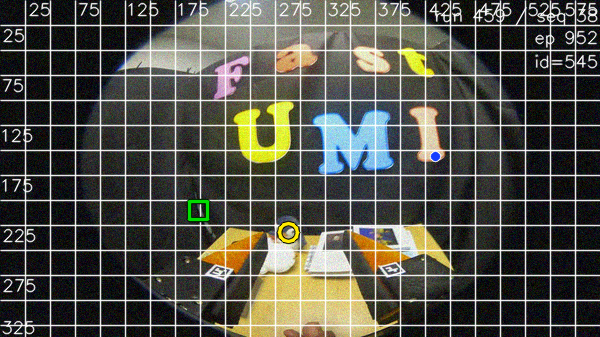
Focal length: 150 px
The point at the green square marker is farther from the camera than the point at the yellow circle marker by 17 inches.
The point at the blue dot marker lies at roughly 22 inches from the camera.
